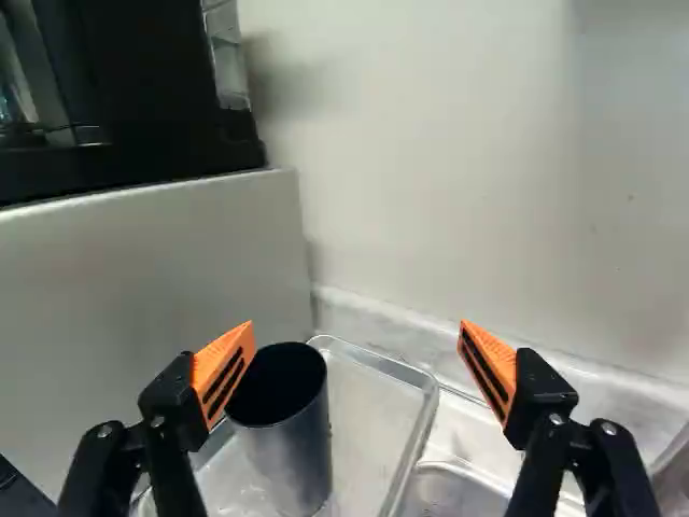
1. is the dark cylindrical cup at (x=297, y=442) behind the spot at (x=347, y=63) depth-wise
nope
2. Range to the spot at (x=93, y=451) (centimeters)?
9 cm
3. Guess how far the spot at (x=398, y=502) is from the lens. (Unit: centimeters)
25 cm
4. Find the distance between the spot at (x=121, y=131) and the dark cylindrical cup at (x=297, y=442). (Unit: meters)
0.30 m
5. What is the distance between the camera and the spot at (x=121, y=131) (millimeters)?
215 mm
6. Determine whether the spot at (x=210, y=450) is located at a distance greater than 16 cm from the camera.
yep
